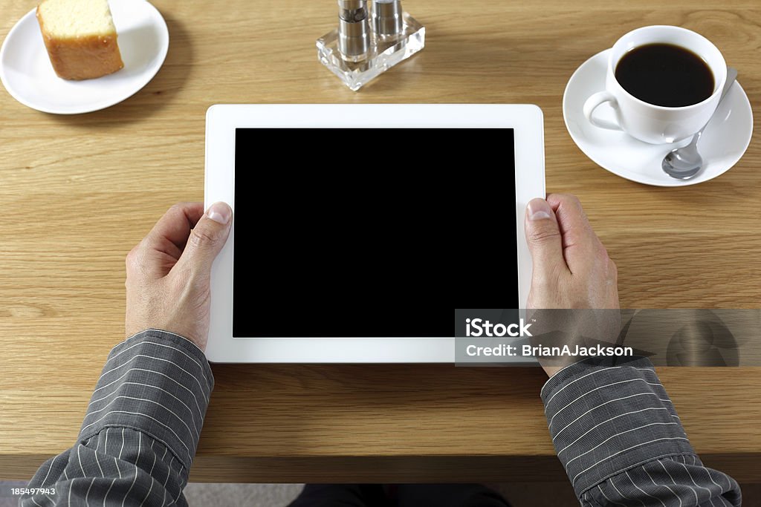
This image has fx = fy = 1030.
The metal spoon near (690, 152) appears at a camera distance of 77.4 cm.
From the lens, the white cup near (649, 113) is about 74.4 cm away.
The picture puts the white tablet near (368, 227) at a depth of 73.0 cm.
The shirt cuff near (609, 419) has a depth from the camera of 69.2 cm.
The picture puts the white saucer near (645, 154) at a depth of 78.6 cm.
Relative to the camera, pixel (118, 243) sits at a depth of 77.4 cm.
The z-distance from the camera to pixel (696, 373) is 73.4 cm.
